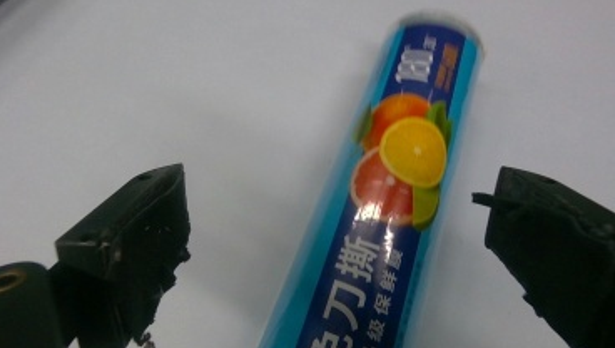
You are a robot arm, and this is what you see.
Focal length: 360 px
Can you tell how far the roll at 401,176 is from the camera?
15.2 cm
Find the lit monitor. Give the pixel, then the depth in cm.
not found
